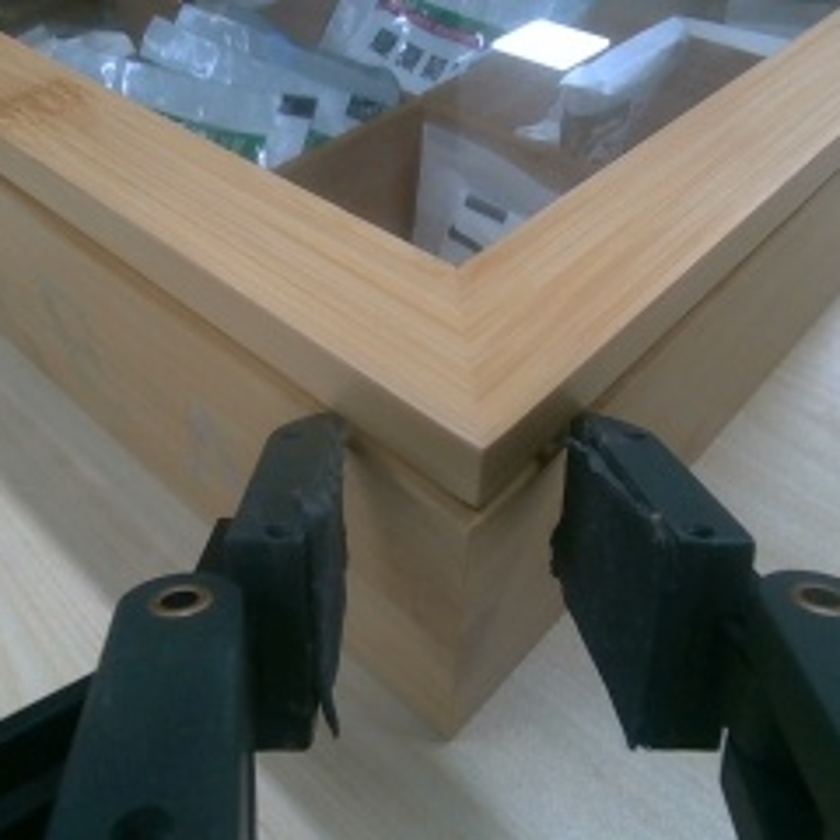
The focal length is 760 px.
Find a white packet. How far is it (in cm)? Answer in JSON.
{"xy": [481, 194], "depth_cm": 16.4}
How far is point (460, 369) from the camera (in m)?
0.082
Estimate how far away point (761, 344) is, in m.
0.181
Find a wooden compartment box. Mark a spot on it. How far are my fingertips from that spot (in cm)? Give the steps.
Where the fingertips would meet: pixel (444, 464), depth ~ 11.2 cm
Wooden compartment box: pixel (222, 299), depth ~ 9.5 cm
Ahead = object depth - fingertip depth = 9.5 - 11.2 = -1.7 cm
Right of the fingertips ~ -2.9 cm
Down from the fingertips ~ -2.2 cm
Straight-line distance = sqrt(ahead**2 + right**2 + down**2) = sqrt((-1.7)**2 + (-2.9)**2 + (-2.2)**2) = 4.0 cm
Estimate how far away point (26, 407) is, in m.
0.213
